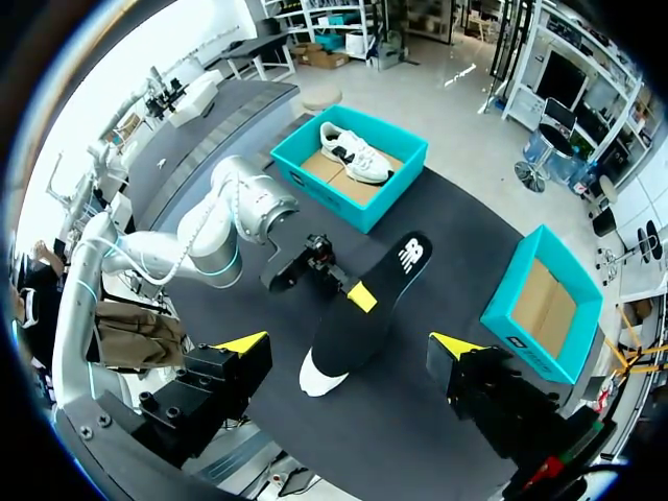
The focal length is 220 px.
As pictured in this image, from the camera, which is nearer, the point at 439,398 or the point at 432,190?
the point at 439,398

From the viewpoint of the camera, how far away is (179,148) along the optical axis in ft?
3.19

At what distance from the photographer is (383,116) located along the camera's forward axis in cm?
186.2

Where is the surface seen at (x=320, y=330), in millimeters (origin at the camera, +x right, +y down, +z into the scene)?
(-40, 99, 283)

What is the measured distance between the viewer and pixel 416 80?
2079mm

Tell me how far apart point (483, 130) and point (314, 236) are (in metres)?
2.38

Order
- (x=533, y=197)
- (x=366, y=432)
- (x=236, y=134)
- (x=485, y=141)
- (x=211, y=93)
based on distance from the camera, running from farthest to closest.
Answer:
1. (x=485, y=141)
2. (x=533, y=197)
3. (x=211, y=93)
4. (x=236, y=134)
5. (x=366, y=432)

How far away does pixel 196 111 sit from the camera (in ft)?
3.45

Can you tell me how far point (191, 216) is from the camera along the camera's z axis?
0.29m

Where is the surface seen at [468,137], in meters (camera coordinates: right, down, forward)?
(1.141, -1.162, 1.678)

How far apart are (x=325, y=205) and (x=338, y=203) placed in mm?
104

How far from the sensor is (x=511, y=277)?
0.46 metres

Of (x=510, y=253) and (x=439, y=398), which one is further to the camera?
(x=510, y=253)

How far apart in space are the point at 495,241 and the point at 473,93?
2.76m

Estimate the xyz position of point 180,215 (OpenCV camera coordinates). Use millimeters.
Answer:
(-940, -228, 925)

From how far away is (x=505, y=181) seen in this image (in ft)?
4.90

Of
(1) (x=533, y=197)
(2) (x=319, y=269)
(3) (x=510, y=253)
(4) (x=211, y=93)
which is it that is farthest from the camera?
(1) (x=533, y=197)

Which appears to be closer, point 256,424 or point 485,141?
point 256,424

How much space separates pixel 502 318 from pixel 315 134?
2.564ft

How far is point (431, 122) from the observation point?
5.828 feet

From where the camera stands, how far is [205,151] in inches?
35.06

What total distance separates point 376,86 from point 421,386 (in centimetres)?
292.9

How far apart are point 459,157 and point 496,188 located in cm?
42.0
